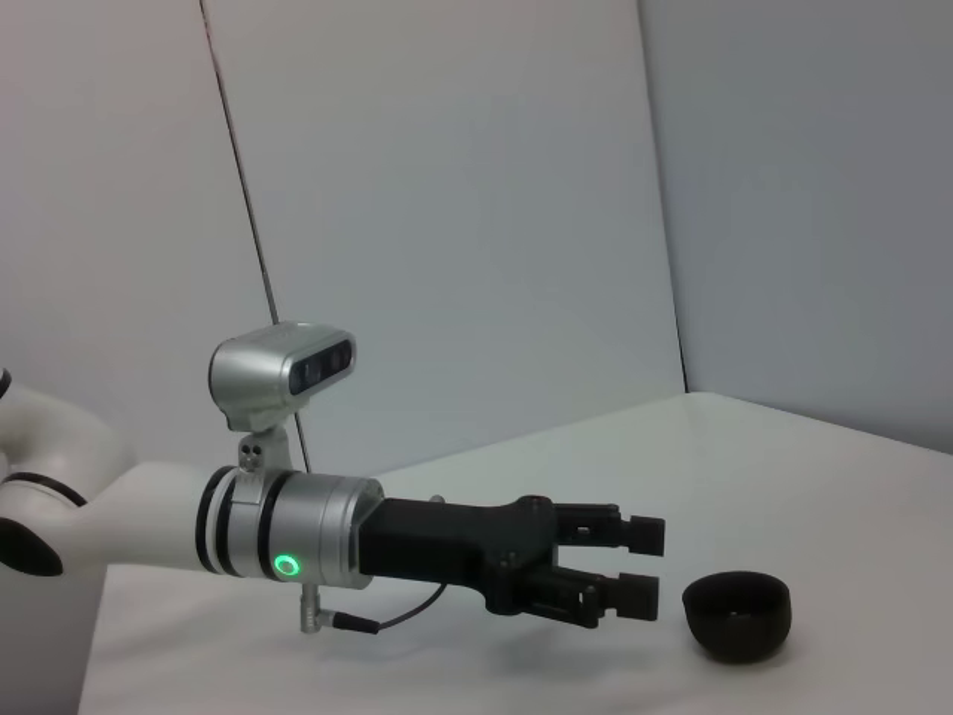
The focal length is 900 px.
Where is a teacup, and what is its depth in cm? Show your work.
Position in the image: (736, 615)
Edge pixels: (687, 617), (791, 617)
Apparent size = 791 - 687 = 104 px
Actual size ≈ 4.8 cm
Distance = focal length × actual size / apparent size = 900 × 4.8 / 104 = 41.5 cm
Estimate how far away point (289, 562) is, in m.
0.443
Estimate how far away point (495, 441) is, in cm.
88.4
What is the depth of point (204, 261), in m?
0.762
